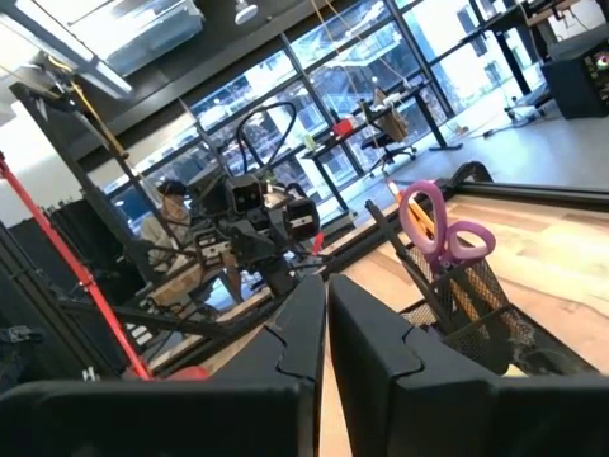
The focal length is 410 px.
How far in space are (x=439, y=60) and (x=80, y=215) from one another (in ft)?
11.401

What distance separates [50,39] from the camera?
2.754 m

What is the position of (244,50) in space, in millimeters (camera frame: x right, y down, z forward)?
(-568, -1672, 3838)

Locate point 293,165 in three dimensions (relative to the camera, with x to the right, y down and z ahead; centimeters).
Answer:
(-10.8, -60.9, 400.7)

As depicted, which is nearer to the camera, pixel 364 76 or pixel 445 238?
pixel 445 238

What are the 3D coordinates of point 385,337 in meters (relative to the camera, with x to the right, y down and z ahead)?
(0.014, 0.019, 0.071)

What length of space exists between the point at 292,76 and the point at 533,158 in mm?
2207

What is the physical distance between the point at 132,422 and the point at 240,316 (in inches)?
30.77

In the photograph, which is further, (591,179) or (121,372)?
(591,179)

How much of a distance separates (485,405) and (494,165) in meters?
3.658

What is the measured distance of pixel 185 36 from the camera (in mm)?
3745

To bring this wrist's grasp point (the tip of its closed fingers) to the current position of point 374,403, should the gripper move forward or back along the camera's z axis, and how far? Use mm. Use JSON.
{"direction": "back", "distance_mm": 42}

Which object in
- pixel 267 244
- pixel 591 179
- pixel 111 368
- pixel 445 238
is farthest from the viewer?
pixel 591 179

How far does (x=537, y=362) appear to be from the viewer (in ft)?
1.035

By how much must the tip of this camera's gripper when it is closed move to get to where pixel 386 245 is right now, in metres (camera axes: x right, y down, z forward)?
(0.138, 0.012, 0.633)

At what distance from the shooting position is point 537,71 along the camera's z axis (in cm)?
380.9

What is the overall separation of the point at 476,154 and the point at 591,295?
3.733m

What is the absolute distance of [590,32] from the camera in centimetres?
304.0

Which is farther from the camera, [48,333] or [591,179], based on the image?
[591,179]

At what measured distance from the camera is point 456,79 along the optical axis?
4.076m

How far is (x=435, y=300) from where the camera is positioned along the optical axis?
0.363m

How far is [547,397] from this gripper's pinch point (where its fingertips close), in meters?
0.075

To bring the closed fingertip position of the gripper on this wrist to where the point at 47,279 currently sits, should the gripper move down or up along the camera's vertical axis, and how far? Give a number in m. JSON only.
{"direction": "down", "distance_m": 0.067}

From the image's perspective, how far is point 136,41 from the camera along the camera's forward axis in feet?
12.076

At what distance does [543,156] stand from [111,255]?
9.737 feet

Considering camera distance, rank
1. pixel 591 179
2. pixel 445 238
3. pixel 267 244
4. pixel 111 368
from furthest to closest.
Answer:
pixel 591 179
pixel 111 368
pixel 267 244
pixel 445 238

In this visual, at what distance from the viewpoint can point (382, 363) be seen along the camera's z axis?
0.063 metres
